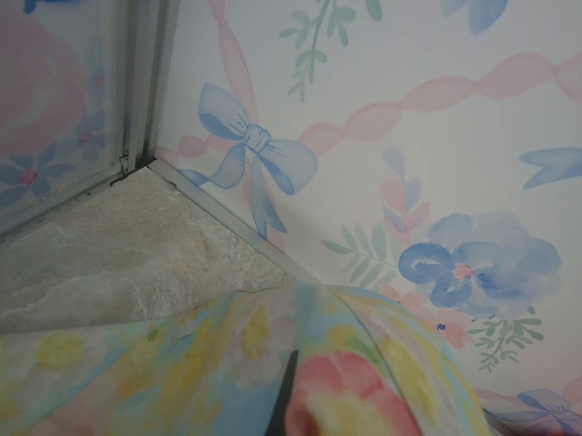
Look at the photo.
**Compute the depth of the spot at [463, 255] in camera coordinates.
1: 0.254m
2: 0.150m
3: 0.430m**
1

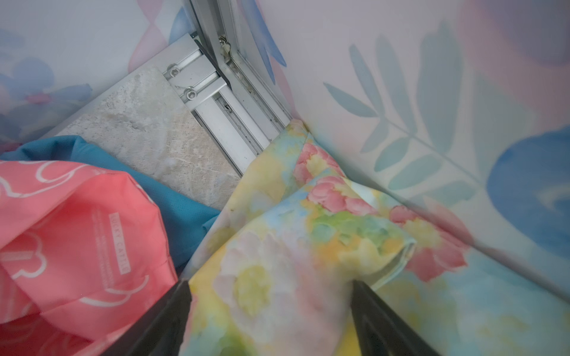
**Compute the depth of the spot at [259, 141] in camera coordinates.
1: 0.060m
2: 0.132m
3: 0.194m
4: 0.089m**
3

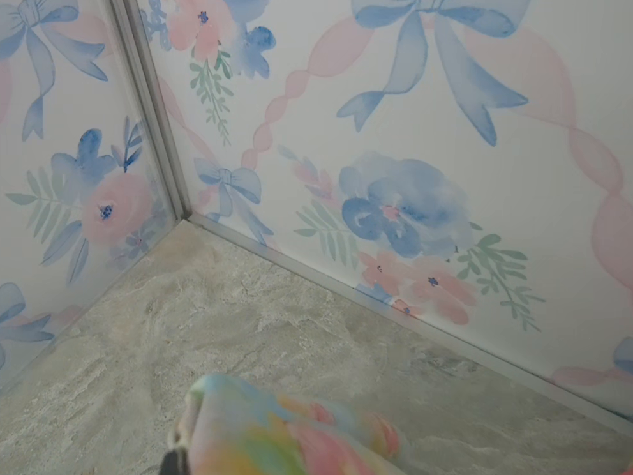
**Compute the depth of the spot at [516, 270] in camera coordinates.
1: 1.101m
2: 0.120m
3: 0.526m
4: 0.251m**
3

